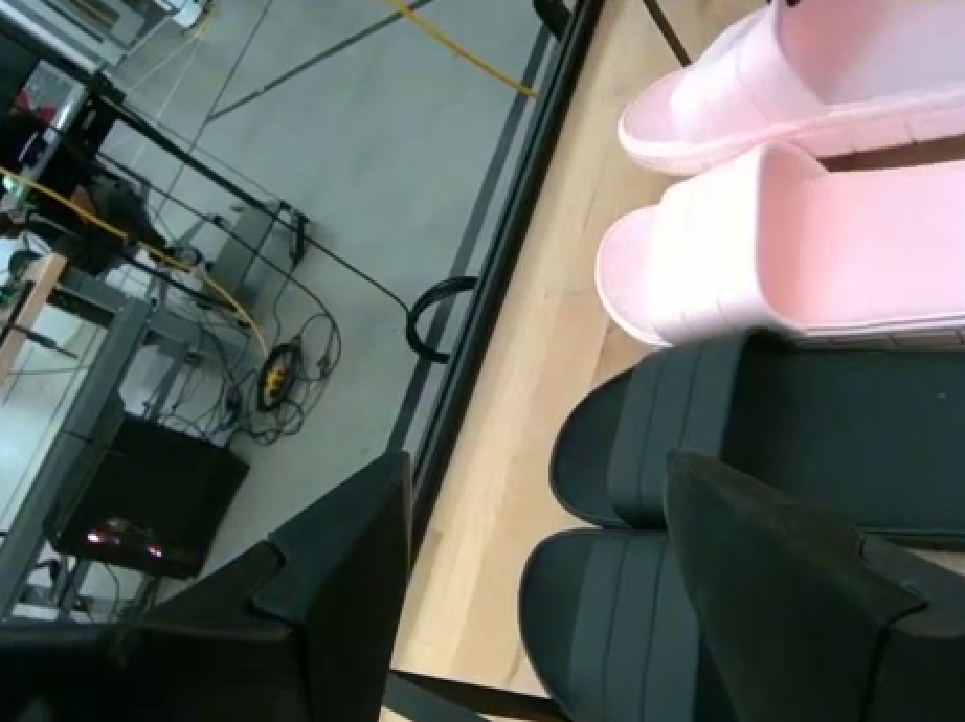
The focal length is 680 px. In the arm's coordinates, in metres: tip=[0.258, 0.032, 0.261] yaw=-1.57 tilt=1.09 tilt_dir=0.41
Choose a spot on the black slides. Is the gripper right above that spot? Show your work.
Black slides: pixel (842, 442)
Going straight down, the gripper lands at: (849, 662)
Gap right in the picture ≈ 0.022 m
Gap up in the picture ≈ 0.082 m
Picture right, in the arm's axes = (cos(yaw), sin(yaw)) = (cos(-1.57), sin(-1.57)) = (0.001, -1.000)
Picture up, in the arm's axes = (-sin(yaw), cos(yaw)) = (1.000, 0.001)
Move = gap right · picture right + gap up · picture up = 0.022 · (0.001, -1.000) + 0.082 · (1.000, 0.001) = (0.082, -0.022) m
Goal = tip + move = (0.258, 0.032) + (0.082, -0.022) = (0.340, 0.010) m
Distance to move = √(0.082² + (-0.022)²) = 0.085 m
Lined up (within 0.02 m)? 0.085 ≥ 0.02, so no
